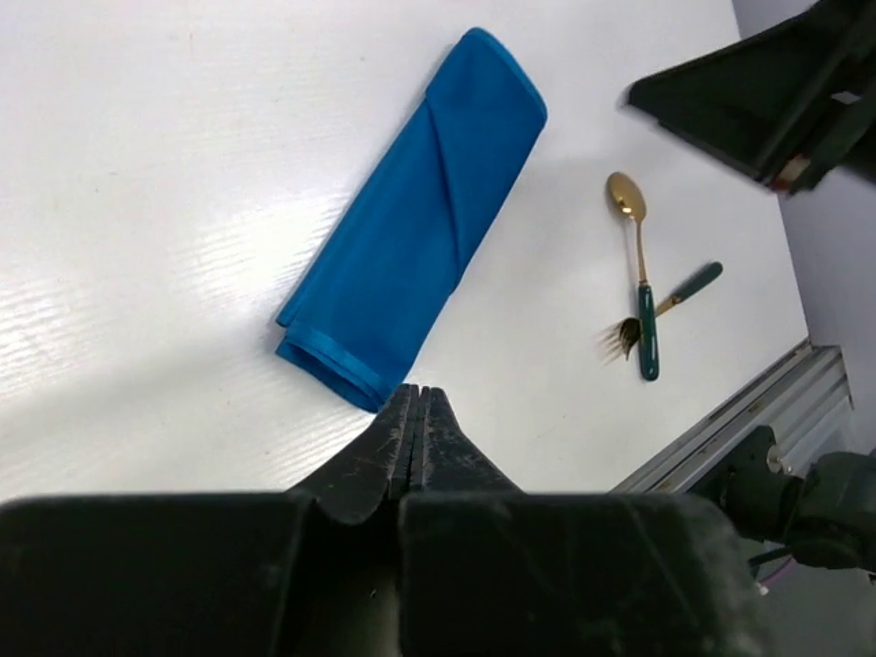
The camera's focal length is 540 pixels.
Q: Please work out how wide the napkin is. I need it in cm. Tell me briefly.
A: In reality, the napkin is 8 cm wide.
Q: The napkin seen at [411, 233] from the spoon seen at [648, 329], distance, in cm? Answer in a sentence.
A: The estimated distance from the spoon to the napkin is 24 cm.
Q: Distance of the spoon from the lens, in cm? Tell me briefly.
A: The spoon sits 46 cm from the camera.
